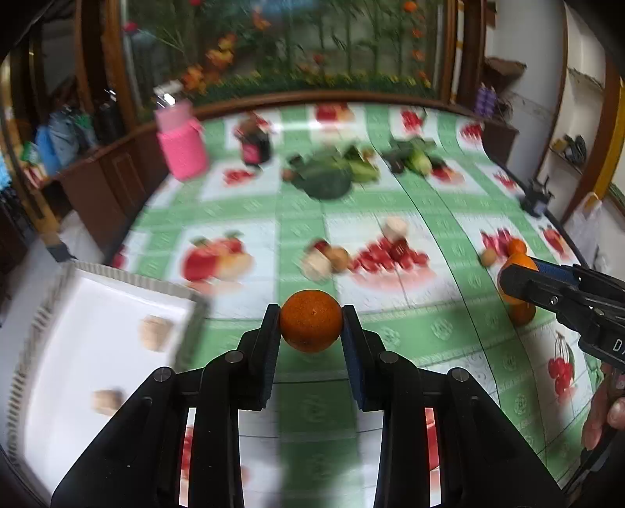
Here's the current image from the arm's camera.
**How much is the distance from point column 159, row 329 to point column 474, row 233, in centimetres? Number only.**
39.6

**How much is the distance from point column 259, row 348 to point column 215, row 308, in centimetres? Number only.**
15.6

**How much is the distance from point column 292, row 454 to point column 202, row 189, in centimetres? Number only.**
39.4

**Which one is less deep in the scene, point column 259, row 348 or point column 115, row 199?**
point column 259, row 348

